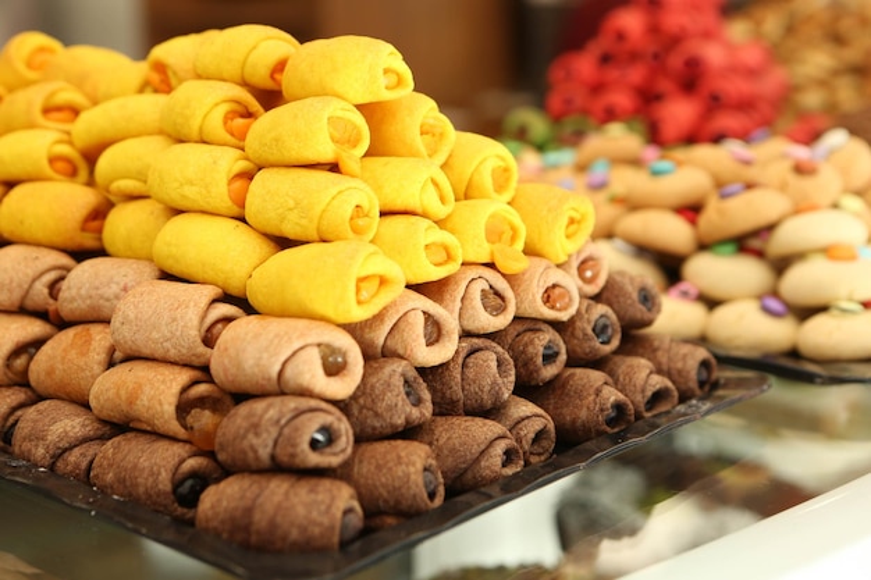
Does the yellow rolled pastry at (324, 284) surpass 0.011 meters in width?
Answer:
yep
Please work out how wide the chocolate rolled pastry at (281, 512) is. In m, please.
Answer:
0.026 meters
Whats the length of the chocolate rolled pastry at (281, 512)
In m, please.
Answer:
0.054 meters
